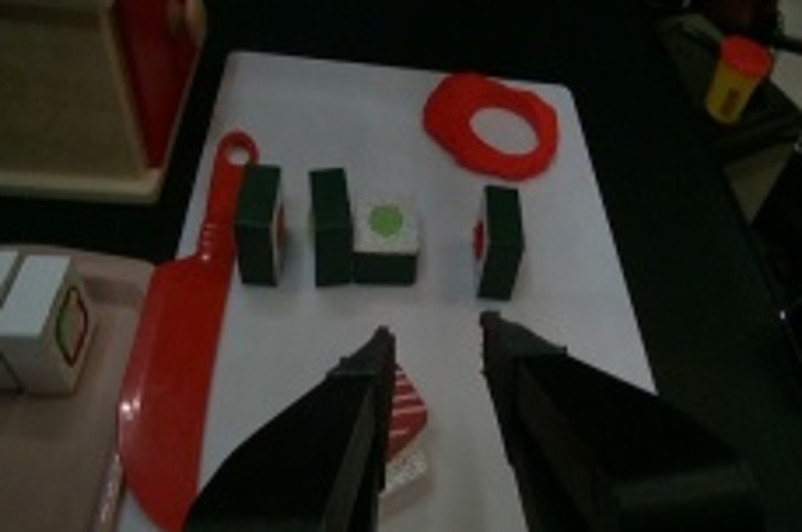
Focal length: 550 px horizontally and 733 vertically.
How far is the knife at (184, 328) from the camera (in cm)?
28.2
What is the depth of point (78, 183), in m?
0.322
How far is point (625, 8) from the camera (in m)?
0.555
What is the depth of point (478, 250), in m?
0.340
